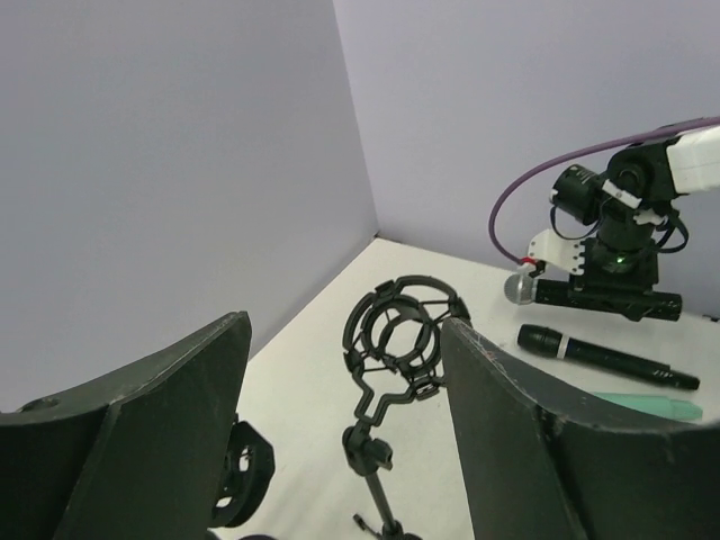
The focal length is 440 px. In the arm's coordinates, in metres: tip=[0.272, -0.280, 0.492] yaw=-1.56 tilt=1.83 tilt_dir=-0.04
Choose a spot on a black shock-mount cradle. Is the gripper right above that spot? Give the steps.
Black shock-mount cradle: pixel (368, 455)
Spot straight below the gripper: below the picture
Offset right in the picture ≈ -0.020 m
Offset up in the picture ≈ 0.058 m
Picture right, in the arm's axes = (cos(yaw), sin(yaw)) = (cos(-1.56), sin(-1.56)) = (0.011, -1.000)
Picture up, in the arm's axes = (-sin(yaw), cos(yaw)) = (1.000, 0.011)
Move = offset right · picture right + offset up · picture up = -0.020 · (0.011, -1.000) + 0.058 · (1.000, 0.011) = (0.058, 0.021) m
New position = tip + move = (0.272, -0.280) + (0.058, 0.021) = (0.330, -0.259) m
Distance to move = √(0.058² + 0.021²) = 0.062 m
Lined up (within 0.02 m)? 0.062 ≥ 0.02, so no
